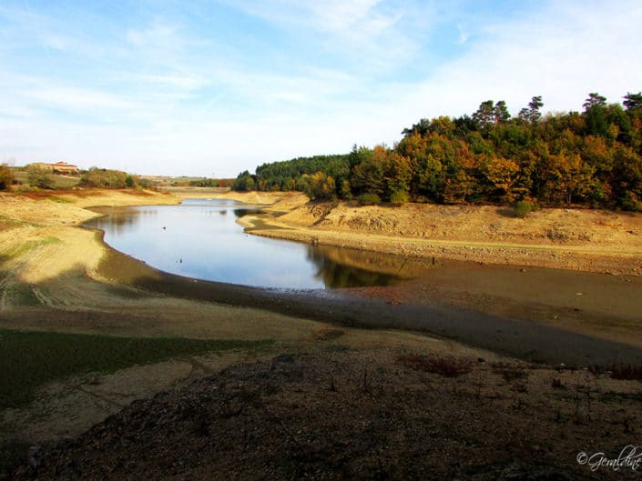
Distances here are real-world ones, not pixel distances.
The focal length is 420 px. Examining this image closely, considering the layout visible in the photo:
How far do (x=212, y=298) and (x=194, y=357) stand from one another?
812 centimetres

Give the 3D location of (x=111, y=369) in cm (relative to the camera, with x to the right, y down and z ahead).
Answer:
(-500, 308, 992)

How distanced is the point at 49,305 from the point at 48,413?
9390 millimetres

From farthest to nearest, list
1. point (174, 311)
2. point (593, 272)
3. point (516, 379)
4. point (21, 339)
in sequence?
point (593, 272)
point (174, 311)
point (21, 339)
point (516, 379)

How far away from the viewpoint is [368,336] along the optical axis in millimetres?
13664

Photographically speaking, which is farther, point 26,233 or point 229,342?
point 26,233

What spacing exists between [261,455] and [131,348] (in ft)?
23.4

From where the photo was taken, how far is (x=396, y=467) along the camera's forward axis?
16.8 feet

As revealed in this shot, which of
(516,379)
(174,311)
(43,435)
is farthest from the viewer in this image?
(174,311)

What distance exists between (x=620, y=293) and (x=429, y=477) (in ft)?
64.9

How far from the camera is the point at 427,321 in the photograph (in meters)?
16.0

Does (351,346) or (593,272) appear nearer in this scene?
(351,346)

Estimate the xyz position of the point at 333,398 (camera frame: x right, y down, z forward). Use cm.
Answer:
(24, 292, 768)

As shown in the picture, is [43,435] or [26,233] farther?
[26,233]

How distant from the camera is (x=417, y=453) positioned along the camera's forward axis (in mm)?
5453

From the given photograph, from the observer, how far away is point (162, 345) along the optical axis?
38.3 ft

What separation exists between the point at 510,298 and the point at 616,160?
2467cm

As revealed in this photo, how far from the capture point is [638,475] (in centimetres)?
469

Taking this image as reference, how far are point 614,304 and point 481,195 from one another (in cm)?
2370

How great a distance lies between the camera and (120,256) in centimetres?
2873

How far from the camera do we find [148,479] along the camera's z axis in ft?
17.3

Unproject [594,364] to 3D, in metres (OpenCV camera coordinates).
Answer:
(7.72, 3.50, 11.76)

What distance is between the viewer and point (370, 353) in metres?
11.1
